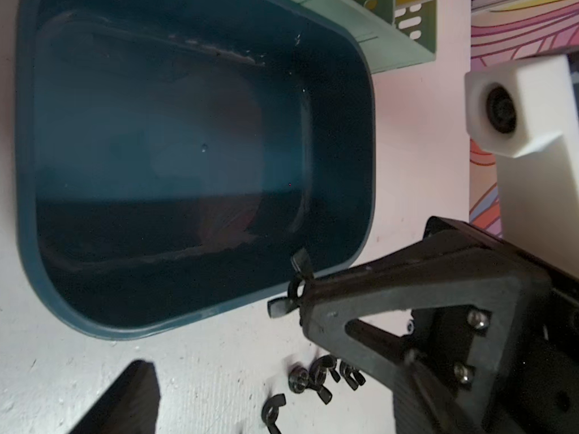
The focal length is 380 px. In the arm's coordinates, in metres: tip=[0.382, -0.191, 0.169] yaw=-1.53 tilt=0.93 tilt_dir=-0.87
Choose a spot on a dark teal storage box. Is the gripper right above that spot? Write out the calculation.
Dark teal storage box: pixel (195, 95)
Going straight down, the gripper lands at: (113, 305)
Offset right in the picture ≈ 0.076 m
Offset up in the picture ≈ 0.104 m
Picture right, in the arm's axes = (cos(yaw), sin(yaw)) = (cos(-1.53), sin(-1.53)) = (0.041, -0.999)
Picture up, in the arm's axes = (-sin(yaw), cos(yaw)) = (0.999, 0.041)
Move = offset right × picture right + offset up × picture up = 0.076 × (0.041, -0.999) + 0.104 × (0.999, 0.041) = (0.107, -0.072) m
Goal = tip + move = (0.382, -0.191) + (0.107, -0.072) = (0.489, -0.263) m
Length of the move = √(0.107² + (-0.072)²) = 0.129 m
Lined up (within 0.02 m)? 0.129 ≥ 0.02, so no
